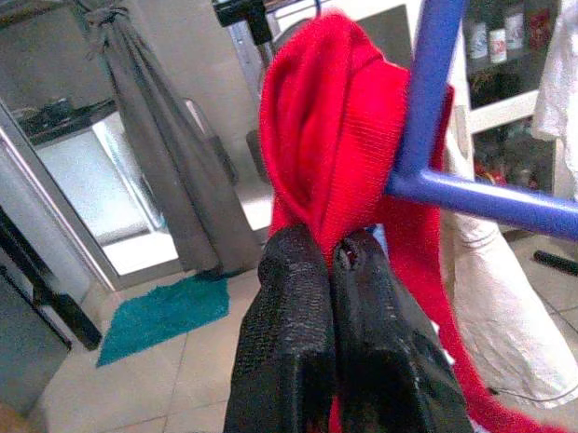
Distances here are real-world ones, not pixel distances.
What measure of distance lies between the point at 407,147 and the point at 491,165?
110.9cm

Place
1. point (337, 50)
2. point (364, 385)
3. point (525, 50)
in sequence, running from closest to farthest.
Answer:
1. point (364, 385)
2. point (337, 50)
3. point (525, 50)

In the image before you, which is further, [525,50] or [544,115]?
[525,50]

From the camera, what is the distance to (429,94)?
0.278 ft

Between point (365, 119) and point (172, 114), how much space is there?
44.15 inches

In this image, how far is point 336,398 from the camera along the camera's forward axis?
0.063 metres

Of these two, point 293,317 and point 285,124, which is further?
point 285,124

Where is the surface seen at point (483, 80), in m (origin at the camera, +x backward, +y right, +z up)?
(-0.951, 0.497, 0.348)

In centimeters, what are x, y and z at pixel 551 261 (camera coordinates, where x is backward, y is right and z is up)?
(-100.0, 70.9, -12.1)

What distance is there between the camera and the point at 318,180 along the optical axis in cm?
8.6

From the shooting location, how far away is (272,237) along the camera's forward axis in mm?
82

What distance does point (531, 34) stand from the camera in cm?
91.5

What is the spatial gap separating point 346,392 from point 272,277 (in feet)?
0.078

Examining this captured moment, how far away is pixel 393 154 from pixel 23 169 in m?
1.468

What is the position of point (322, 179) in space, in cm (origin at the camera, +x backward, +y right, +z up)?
(-8.5, 0.7, 0.8)

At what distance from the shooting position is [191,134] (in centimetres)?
113.0

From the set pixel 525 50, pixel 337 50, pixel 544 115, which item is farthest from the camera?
pixel 525 50

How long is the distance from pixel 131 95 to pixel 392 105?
3.759ft

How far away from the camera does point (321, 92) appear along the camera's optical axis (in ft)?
0.280

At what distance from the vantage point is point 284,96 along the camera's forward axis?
0.093 m

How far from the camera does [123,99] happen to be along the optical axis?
1081 millimetres

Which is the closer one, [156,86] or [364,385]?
[364,385]

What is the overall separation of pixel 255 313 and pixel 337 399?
0.067 ft
